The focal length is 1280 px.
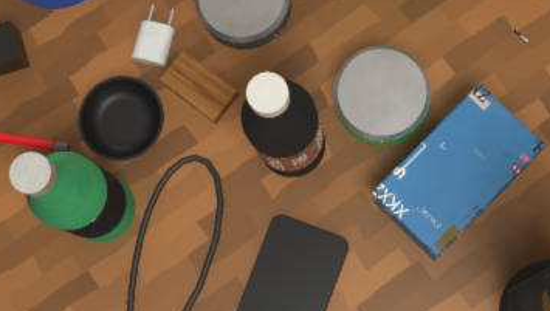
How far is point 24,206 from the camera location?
1155 millimetres

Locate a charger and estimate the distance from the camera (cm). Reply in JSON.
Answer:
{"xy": [154, 41], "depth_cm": 114.7}

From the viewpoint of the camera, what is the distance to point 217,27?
1.128 meters

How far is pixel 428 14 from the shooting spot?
1148 mm

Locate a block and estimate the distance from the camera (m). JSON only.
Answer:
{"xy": [199, 87], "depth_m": 1.139}

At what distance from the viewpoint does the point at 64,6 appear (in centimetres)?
117.6

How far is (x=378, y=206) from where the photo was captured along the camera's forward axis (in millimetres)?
1117

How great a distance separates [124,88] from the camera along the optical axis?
1155mm

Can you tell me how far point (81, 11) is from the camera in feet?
3.865
